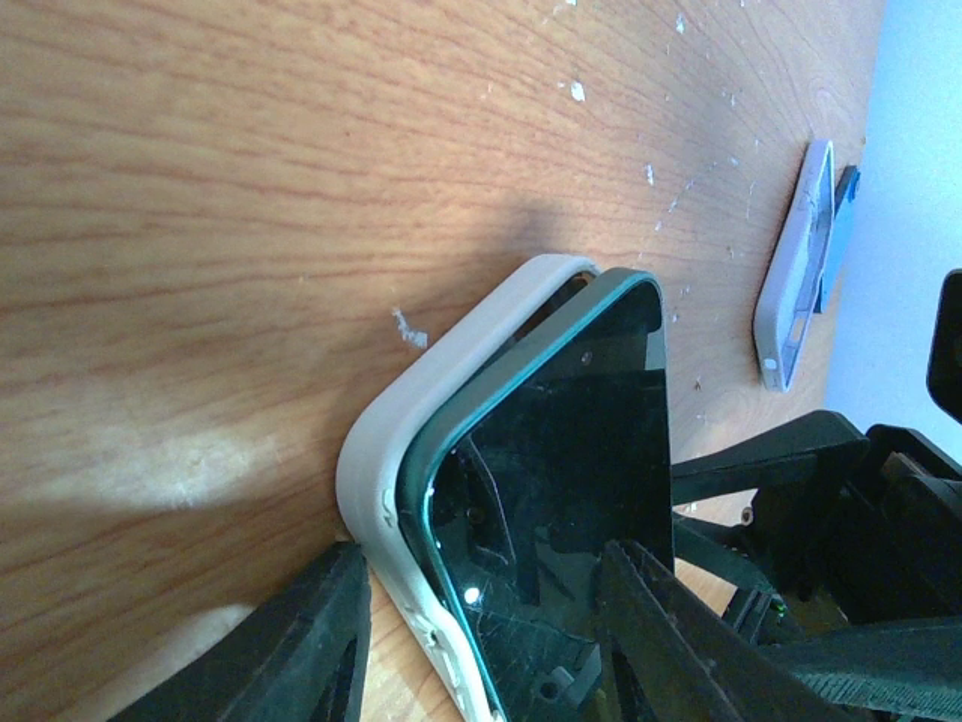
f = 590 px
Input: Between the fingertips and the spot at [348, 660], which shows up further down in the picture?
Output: The spot at [348, 660] is further down in the picture.
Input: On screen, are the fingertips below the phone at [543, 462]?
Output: Yep.
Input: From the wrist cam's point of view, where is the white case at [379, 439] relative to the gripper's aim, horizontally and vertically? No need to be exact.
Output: Pointing the fingers straight at the white case at [379, 439] calls for a shift of 1 inch left and 1 inch up.
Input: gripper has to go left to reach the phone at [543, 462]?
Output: Nope.
